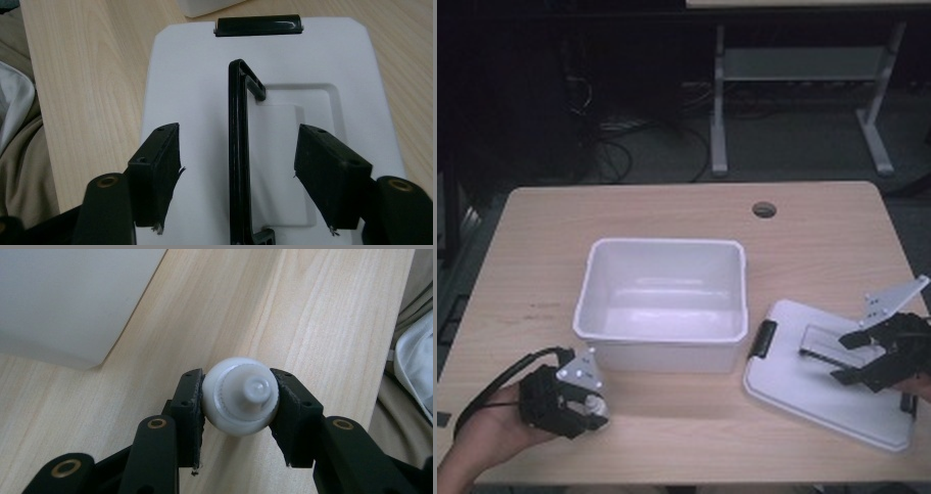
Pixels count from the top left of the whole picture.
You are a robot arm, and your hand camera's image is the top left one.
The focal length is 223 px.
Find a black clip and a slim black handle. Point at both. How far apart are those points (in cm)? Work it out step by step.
Black clip: pixel (257, 24), depth: about 17.9 cm
Slim black handle: pixel (237, 153), depth: about 10.8 cm
Gap in the image plane: about 9.7 cm
Depth gap = 17.9 - 10.8 = 7.1 cm
Distance = sqrt(gap in the image plane^2 + depth gap^2) = sqrt(9.7^2 + 7.1^2) = 12.0 cm
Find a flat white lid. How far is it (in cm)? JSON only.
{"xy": [194, 75], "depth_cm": 17.1}
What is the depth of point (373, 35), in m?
0.204
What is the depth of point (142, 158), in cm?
7.1
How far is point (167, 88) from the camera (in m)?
0.169
